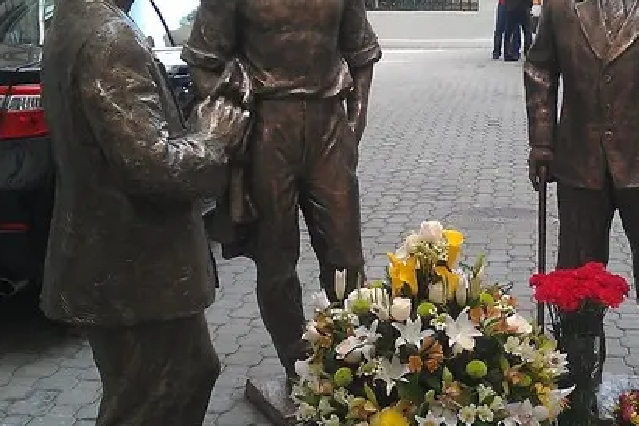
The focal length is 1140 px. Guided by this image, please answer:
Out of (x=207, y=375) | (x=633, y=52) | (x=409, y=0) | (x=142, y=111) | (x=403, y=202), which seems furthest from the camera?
(x=409, y=0)

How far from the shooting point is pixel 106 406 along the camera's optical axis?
295 centimetres

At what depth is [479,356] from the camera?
353 centimetres

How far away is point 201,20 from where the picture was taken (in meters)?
3.93

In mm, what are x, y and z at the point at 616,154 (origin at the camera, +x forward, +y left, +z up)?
(3885, -1025, 201)

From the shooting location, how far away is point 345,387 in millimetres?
3532

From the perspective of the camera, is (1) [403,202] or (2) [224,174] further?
(1) [403,202]

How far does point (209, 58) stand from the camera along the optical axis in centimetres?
390

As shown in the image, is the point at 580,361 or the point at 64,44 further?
the point at 580,361

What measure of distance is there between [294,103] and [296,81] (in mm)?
76

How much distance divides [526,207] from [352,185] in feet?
13.6

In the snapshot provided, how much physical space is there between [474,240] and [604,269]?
3.19 metres

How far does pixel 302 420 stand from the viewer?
11.9 feet

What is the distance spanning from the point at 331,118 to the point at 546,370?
1159 mm

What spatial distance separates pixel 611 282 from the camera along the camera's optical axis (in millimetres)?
3774

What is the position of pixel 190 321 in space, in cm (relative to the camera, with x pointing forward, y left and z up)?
(296, 33, -28)

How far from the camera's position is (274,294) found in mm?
4162

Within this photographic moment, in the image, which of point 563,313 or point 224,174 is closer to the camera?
point 224,174

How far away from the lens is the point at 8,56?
195 inches

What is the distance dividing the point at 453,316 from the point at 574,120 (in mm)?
913

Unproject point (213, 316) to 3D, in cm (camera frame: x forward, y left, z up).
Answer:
(571, 52, -51)

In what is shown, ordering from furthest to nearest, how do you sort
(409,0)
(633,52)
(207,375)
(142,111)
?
(409,0), (633,52), (207,375), (142,111)

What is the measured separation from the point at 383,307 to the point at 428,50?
18320mm
